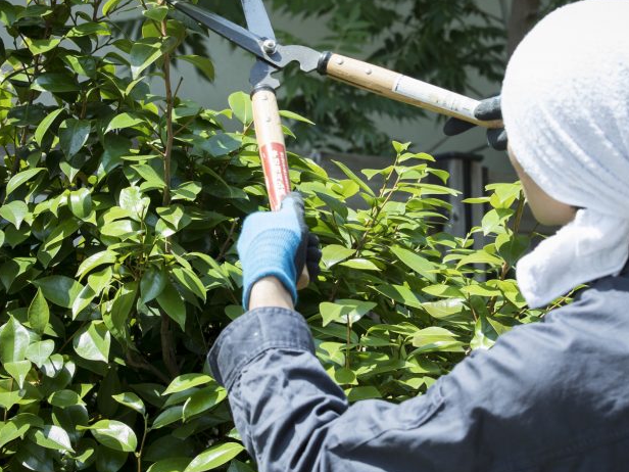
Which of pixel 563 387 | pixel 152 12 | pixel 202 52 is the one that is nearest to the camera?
pixel 563 387

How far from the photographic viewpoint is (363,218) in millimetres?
1815

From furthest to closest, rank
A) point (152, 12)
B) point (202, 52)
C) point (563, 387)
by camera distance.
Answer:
point (202, 52) > point (152, 12) > point (563, 387)

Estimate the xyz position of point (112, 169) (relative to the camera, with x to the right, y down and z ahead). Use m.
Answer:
(-0.33, -0.11, 1.71)

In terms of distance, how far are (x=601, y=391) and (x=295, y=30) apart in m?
5.12

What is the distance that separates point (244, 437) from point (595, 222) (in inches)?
17.7

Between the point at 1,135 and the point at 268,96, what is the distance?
0.60m

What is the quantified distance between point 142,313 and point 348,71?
491 mm

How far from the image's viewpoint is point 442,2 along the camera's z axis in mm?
5696

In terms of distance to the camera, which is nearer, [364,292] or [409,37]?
[364,292]

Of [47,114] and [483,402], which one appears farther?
[47,114]

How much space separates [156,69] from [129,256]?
1.32 ft

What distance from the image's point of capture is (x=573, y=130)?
1015 mm

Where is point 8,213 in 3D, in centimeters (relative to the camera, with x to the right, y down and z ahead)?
(-48, -4, 168)

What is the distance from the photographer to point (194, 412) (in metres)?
1.53

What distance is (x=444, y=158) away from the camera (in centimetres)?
411

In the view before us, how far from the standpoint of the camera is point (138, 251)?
1548 millimetres

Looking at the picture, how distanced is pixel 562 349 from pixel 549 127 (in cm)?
22

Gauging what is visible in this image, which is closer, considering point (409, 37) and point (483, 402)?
point (483, 402)

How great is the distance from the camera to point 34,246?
1.80 metres

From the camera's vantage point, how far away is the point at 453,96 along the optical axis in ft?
5.08

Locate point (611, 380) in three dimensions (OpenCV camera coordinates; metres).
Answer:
(0.29, 0.14, 1.02)

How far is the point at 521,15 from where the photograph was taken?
218 inches
